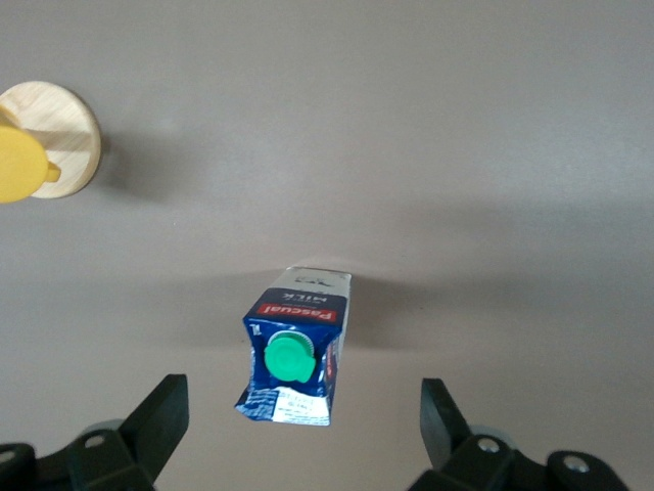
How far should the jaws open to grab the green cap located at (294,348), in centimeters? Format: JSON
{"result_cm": 3.5}
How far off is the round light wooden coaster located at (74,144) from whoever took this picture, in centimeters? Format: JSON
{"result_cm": 44.8}
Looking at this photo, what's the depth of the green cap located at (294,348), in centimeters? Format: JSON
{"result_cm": 26.6}
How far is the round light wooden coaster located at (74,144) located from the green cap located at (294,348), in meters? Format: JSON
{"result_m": 0.373}
